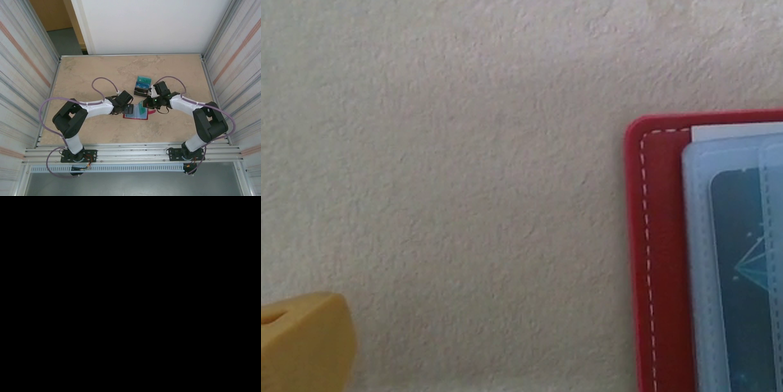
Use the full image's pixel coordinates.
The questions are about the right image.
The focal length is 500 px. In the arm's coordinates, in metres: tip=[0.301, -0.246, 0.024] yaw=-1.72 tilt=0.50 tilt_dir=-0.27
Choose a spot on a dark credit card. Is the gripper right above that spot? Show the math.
Dark credit card: at (742, 308)
Where the gripper would land: (591, 295)
Offset right in the image ≈ 0.028 m
Offset up in the image ≈ 0.000 m
Image right, in the arm's axes = (cos(yaw), sin(yaw)) = (cos(-1.72), sin(-1.72)) = (-0.149, -0.989)
Image up, in the arm's axes = (-sin(yaw), cos(yaw)) = (0.989, -0.149)
Move = offset right * image right + offset up * image up = 0.028 * (-0.149, -0.989) + 0.000 * (0.989, -0.149) = (-0.004, -0.028) m
Target = tip + move = (0.301, -0.246) + (-0.004, -0.028) = (0.297, -0.274) m
Distance to move = sqrt((-0.004)^2 + (-0.028)^2) = 0.028 m
Lined up (within 0.02 m)? 0.028 >= 0.02, so no
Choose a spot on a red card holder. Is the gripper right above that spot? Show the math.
Red card holder: at (659, 270)
Where the gripper would land: (591, 295)
Offset right in the image ≈ 0.013 m
Offset up in the image ≈ 0.006 m
Image right, in the arm's axes = (cos(yaw), sin(yaw)) = (cos(-1.72), sin(-1.72)) = (-0.149, -0.989)
Image up, in the arm's axes = (-sin(yaw), cos(yaw)) = (0.989, -0.149)
Move = offset right * image right + offset up * image up = 0.013 * (-0.149, -0.989) + 0.006 * (0.989, -0.149) = (0.004, -0.014) m
Target = tip + move = (0.301, -0.246) + (0.004, -0.014) = (0.305, -0.260) m
Distance to move = sqrt(0.004^2 + (-0.014)^2) = 0.015 m
Lined up (within 0.02 m)? 0.015 < 0.02, so yes
